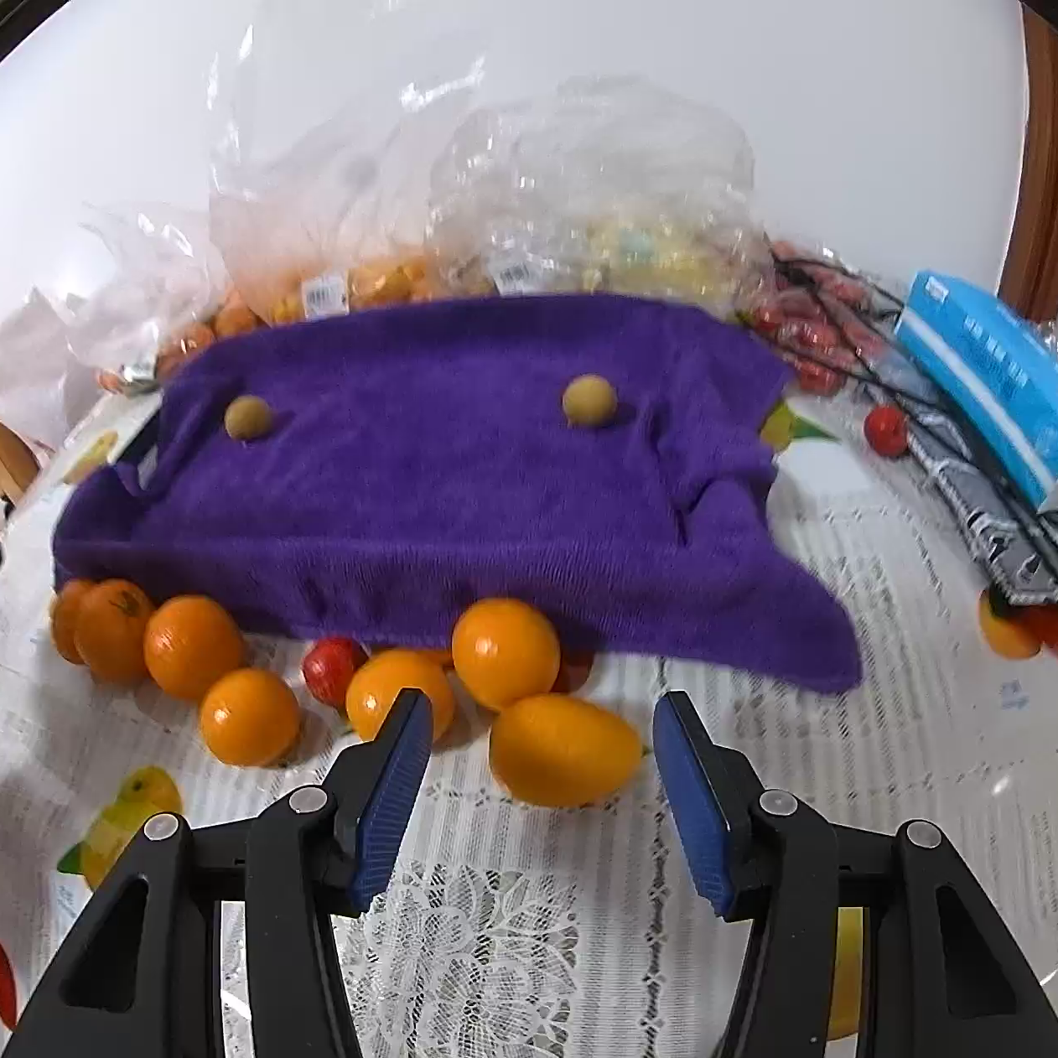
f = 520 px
Input: Measuring how far the oval orange fruit located at (563, 751) is from the loose red fruit located at (886, 430), with the tape's end hooked on the loose red fruit located at (886, 430), which way does the tape run across the photo: left or right?
Output: left
Input: When passing the oval orange fruit located at (563, 751) over to the loose red fruit located at (886, 430), does the object travel leftward in the photo?
Output: no
Input: Suppose a depth sensor read the loose red fruit located at (886, 430) as exactly as far away as the oval orange fruit located at (563, 751), and the reading for the oval orange fruit located at (563, 751) was accurate. Was the reading for the loose red fruit located at (886, 430) too high or too low?
Output: too low
